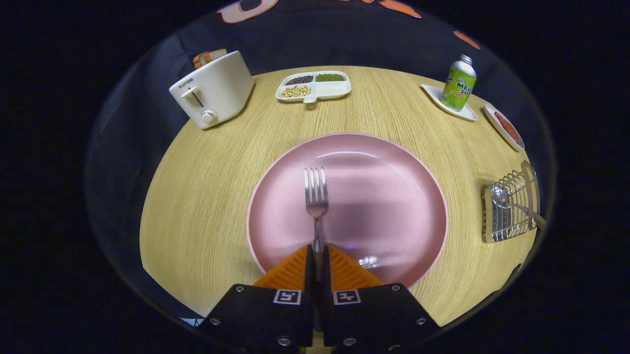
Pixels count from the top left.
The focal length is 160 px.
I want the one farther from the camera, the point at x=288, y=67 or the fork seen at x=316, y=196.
the point at x=288, y=67
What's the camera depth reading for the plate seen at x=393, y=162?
6.9 inches
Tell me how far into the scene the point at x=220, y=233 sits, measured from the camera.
6.8 inches
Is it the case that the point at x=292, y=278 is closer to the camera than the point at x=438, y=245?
yes
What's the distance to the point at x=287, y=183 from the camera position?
7.1 inches
